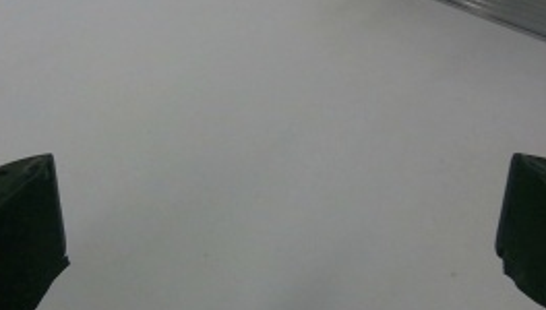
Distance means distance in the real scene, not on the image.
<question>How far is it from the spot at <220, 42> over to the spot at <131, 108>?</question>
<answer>8.4 cm</answer>
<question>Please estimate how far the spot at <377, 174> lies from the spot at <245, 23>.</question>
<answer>15.3 cm</answer>
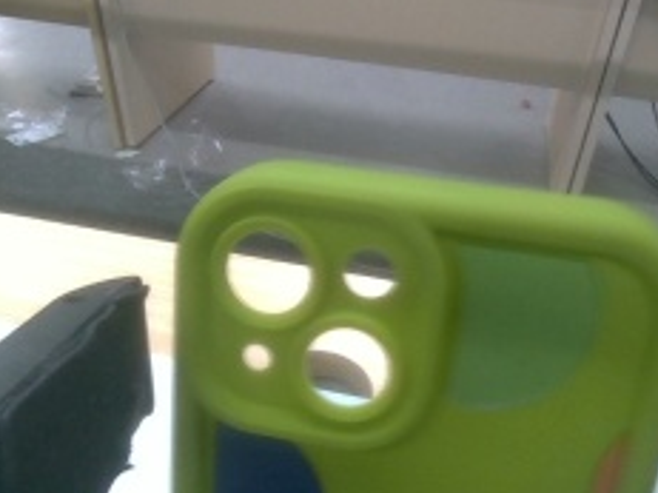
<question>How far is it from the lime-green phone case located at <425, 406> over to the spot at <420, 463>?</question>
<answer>0.9 cm</answer>
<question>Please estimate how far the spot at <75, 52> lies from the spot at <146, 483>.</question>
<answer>235.2 cm</answer>
